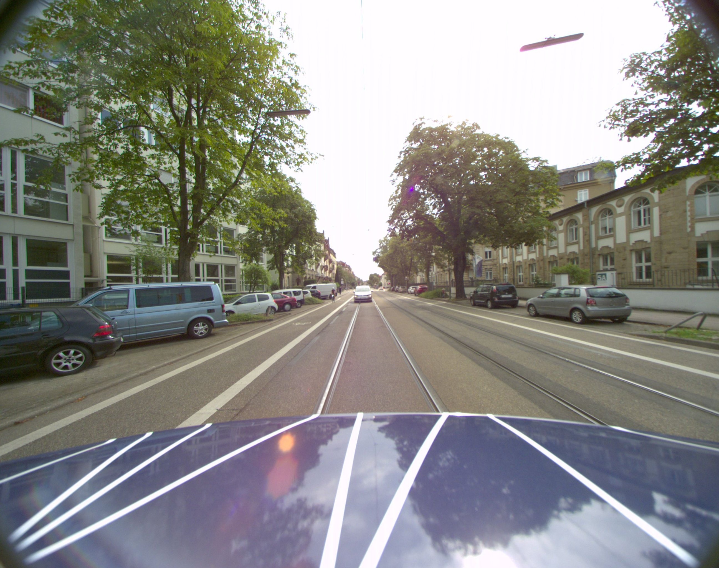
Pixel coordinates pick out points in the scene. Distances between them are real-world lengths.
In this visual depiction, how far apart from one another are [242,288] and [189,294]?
24488 millimetres

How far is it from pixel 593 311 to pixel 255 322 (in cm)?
1375

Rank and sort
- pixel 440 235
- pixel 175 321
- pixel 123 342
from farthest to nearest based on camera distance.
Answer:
pixel 440 235
pixel 175 321
pixel 123 342

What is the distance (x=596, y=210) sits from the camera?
2043 centimetres

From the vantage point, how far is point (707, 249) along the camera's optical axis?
589 inches

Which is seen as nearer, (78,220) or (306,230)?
(78,220)

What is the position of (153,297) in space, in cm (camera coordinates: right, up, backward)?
(-640, -33, -780)

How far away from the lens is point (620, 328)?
29.2 feet

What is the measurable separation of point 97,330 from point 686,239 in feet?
89.4

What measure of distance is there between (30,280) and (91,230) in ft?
21.2

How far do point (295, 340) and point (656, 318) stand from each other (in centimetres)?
1372

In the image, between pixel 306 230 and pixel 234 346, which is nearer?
pixel 234 346

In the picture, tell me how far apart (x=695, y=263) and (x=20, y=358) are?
1271 inches

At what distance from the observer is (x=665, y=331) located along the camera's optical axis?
7651 mm

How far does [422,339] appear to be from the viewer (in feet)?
25.5

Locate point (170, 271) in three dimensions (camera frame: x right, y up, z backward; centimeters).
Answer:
(-1457, 120, -1935)

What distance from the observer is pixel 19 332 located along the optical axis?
525 centimetres

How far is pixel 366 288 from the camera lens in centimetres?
2735

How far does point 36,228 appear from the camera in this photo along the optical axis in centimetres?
1122

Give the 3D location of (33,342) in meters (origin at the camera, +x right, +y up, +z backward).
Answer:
(-6.30, -1.08, -4.87)

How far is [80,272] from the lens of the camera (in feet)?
40.5

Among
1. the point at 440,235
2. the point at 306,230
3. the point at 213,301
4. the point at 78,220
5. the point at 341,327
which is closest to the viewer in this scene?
the point at 213,301
